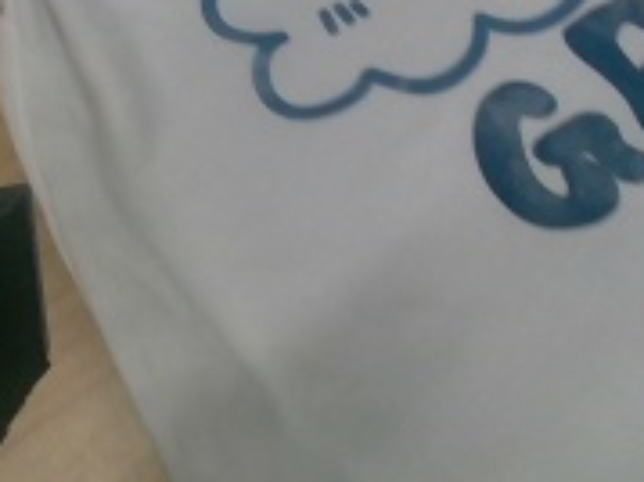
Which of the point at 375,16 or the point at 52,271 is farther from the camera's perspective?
the point at 375,16

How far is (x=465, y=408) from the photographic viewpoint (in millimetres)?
151

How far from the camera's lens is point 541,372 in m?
0.153

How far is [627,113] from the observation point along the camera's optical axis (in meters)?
0.175

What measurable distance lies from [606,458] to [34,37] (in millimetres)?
155

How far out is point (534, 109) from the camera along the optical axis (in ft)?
0.578

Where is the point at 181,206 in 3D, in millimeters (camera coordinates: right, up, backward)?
(-30, 8, -166)

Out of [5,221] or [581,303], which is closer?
[5,221]

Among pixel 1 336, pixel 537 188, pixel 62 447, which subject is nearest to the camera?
pixel 1 336

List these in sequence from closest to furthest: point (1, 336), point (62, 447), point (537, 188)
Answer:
point (1, 336) → point (62, 447) → point (537, 188)

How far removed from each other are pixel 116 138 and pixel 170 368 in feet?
0.177

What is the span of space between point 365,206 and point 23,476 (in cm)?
8.4

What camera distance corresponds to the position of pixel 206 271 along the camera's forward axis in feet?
0.528

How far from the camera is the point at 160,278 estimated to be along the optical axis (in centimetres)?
16.0

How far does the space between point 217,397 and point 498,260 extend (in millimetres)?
63

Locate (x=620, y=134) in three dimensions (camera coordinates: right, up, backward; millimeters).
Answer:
(66, 24, -173)

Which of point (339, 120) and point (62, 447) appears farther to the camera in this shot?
point (339, 120)

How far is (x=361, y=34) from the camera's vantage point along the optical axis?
18.4 centimetres

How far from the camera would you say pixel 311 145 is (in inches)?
6.78

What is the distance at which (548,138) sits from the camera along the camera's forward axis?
17.4cm

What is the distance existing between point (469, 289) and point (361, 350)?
0.025 metres

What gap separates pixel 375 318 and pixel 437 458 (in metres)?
0.028

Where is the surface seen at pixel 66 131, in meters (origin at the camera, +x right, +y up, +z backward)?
(-0.058, 0.025, -0.173)
